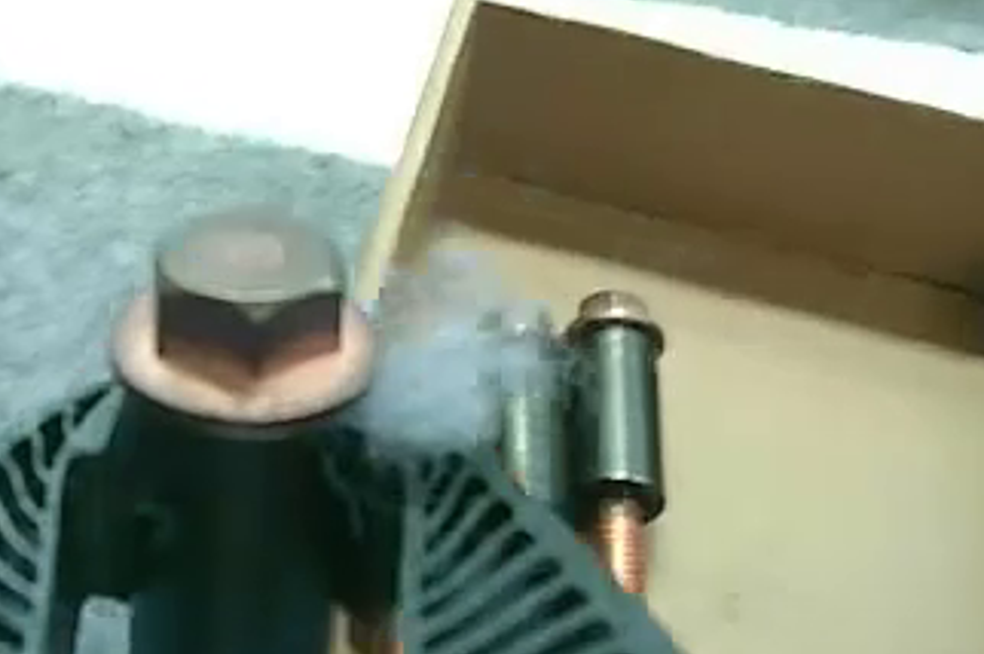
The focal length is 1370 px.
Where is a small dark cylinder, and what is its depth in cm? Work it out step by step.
Location: (618, 343)
Endpoints: (577, 410), (659, 408)
Size in the image = √((659 − 577)² + (410 − 408)²) = 82 px
Physical size ≈ 1.5 cm
Distance from the camera = focal length × physical size ÷ size in the image = 1370 × 1.5 ÷ 82 = 25.1 cm
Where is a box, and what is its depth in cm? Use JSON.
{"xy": [958, 536], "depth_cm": 26.5}
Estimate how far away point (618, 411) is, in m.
0.26
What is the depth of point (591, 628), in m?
0.09
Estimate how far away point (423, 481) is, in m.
0.11
